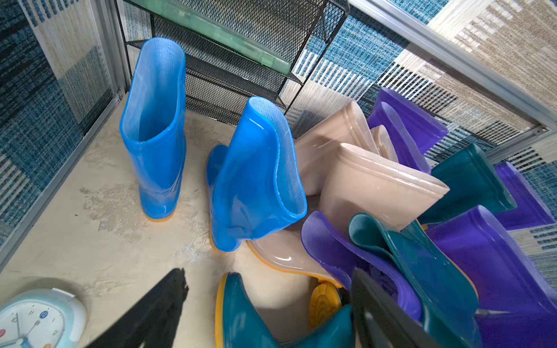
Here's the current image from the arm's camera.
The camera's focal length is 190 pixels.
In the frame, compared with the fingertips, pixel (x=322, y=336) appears lower.
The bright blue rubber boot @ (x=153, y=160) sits 6.5 in from the gripper's fingertips.
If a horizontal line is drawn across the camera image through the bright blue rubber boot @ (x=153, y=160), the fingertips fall below it.
